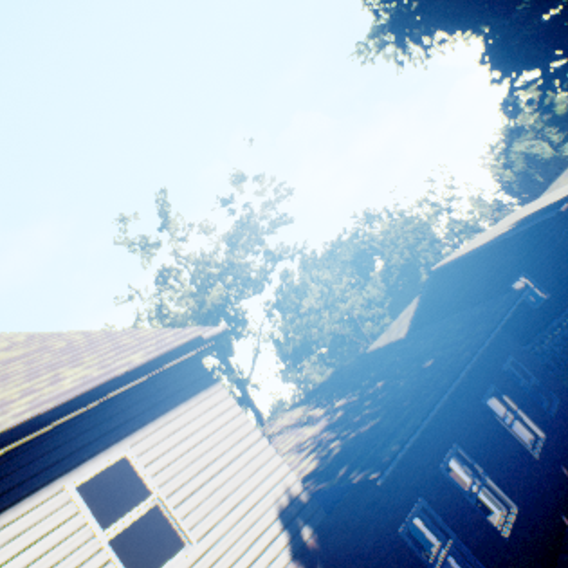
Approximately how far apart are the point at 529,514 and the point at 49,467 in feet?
30.0

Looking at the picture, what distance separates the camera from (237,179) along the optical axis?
29076mm

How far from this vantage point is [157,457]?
333 inches

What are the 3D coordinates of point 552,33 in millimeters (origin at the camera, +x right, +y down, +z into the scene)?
(13281, -12476, 27226)

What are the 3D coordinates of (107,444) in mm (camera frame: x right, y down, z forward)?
(-2403, 2100, 8183)

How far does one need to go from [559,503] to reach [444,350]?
3756 millimetres

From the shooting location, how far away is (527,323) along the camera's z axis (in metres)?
28.6

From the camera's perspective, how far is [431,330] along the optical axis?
58.8 ft

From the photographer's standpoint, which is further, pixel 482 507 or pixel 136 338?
pixel 482 507

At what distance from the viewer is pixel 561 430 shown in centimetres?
1502

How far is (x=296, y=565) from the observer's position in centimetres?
857

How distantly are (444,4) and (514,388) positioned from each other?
20.4 metres

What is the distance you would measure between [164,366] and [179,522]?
7.53 ft

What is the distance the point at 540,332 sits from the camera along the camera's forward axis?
28.4m

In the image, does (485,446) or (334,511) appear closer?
(334,511)

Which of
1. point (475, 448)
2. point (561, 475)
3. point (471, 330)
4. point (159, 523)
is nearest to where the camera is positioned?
point (159, 523)

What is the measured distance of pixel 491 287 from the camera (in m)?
29.1

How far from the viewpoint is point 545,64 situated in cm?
2822

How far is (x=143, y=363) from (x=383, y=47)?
2886cm

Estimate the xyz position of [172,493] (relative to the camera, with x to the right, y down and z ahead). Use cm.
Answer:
(-151, 273, 824)

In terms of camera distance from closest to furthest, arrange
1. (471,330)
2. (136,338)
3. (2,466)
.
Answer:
1. (2,466)
2. (136,338)
3. (471,330)

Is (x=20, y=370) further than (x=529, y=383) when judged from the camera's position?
No

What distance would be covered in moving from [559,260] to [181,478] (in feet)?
77.6
